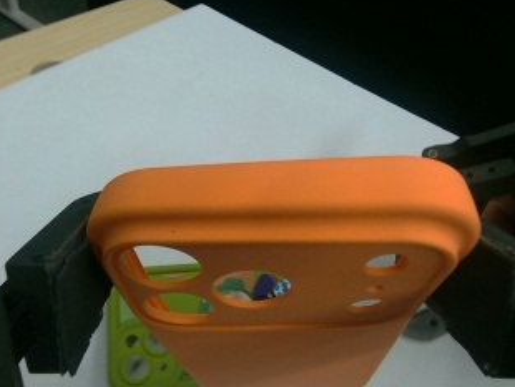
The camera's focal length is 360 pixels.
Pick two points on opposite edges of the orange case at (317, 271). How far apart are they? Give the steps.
Physical size ≈ 6.8 cm
Opposite edges: (111, 276), (453, 269)
Size in pixels = √((453 − 111)² + (276 − 269)²) = 342 px
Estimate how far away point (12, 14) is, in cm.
149.7
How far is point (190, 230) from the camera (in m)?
0.06
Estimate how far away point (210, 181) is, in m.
0.07
